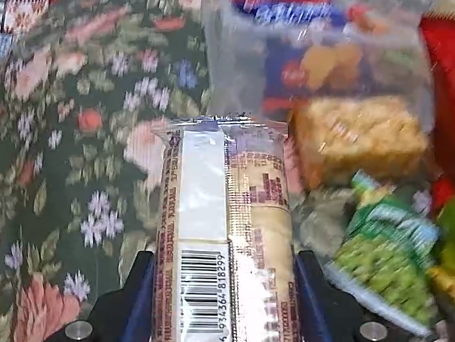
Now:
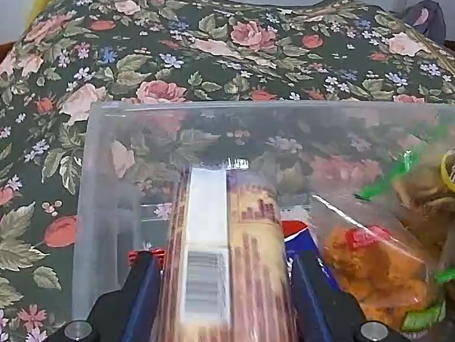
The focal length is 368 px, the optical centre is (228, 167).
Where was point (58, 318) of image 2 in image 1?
[166, 55]
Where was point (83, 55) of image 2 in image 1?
out of view
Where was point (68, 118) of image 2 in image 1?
out of view
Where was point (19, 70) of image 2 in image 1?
out of view
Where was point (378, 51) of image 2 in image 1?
out of view
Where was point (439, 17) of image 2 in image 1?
out of view
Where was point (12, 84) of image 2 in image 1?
out of view
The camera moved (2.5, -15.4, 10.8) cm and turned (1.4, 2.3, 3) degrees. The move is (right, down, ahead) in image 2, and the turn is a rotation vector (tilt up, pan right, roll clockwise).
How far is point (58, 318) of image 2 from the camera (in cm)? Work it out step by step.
Match in image 1: (166, 55)
Lens distortion: too large to triangulate
Estimated depth ≈ 16.3 cm
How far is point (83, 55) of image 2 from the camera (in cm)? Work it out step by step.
Match in image 1: out of view, so can't triangulate
Estimated depth ≈ 33.2 cm
